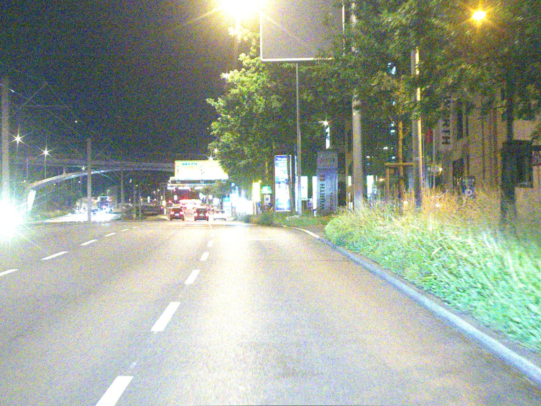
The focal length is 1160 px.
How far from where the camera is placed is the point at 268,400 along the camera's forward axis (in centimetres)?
835

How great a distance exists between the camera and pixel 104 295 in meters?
16.3

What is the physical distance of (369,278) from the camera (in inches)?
771

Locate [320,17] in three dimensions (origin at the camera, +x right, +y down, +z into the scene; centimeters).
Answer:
(142, -520, 3272)

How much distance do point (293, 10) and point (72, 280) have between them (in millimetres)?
15931

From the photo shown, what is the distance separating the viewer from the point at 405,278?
1800 centimetres

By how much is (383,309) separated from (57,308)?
13.5 ft

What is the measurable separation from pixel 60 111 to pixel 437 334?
4749 centimetres

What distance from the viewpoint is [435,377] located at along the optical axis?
943 cm

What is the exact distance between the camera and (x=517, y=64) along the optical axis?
15542 millimetres

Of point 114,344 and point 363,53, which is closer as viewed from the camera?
point 114,344

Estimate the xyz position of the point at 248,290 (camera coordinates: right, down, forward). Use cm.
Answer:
(-34, 130, 1733)

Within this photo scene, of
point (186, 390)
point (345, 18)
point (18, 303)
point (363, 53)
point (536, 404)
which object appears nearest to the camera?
point (536, 404)

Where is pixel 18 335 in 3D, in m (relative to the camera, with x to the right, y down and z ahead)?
(-2.58, 1.35, 11.89)

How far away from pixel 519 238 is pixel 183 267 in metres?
10.5

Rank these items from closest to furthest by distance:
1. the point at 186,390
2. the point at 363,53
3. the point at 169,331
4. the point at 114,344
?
the point at 186,390, the point at 114,344, the point at 169,331, the point at 363,53

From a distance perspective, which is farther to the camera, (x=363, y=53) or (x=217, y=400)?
(x=363, y=53)

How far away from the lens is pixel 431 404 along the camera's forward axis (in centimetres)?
822

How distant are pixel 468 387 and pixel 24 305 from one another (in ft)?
24.4

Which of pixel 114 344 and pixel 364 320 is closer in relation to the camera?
pixel 114 344

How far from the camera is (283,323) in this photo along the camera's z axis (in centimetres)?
1298

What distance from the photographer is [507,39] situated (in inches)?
606

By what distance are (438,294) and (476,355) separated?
4540mm
